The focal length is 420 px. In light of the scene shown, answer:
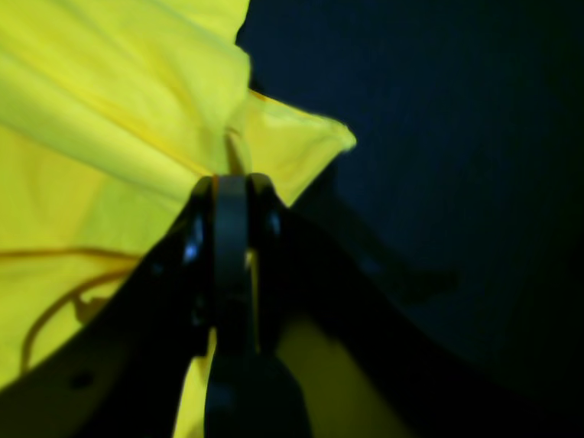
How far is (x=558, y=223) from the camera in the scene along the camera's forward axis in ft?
0.812

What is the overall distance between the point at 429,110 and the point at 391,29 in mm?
46

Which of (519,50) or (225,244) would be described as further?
(519,50)

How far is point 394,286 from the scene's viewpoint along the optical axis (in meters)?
0.226

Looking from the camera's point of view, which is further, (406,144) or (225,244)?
(406,144)

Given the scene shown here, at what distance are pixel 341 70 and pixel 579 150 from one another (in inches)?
5.60

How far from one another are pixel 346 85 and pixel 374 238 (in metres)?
0.080

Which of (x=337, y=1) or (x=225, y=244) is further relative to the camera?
(x=337, y=1)

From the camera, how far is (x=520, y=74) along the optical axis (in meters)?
0.242

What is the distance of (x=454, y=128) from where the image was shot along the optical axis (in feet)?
0.763

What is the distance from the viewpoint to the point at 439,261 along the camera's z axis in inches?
9.14

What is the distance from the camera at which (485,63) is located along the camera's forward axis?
0.237 metres

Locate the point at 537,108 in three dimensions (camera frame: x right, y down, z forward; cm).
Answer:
(13.2, -6.0, 24.4)

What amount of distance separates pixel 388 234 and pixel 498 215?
6.3 cm

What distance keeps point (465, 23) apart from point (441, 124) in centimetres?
5.6

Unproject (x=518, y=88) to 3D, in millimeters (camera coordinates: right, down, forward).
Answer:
(121, -71, 241)

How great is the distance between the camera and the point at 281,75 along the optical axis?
20.8cm

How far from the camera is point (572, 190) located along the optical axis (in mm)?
250

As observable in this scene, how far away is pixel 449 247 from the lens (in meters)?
0.233

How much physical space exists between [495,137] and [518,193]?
3.3 centimetres

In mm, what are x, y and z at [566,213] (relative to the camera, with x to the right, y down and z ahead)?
(149, -3, 249)
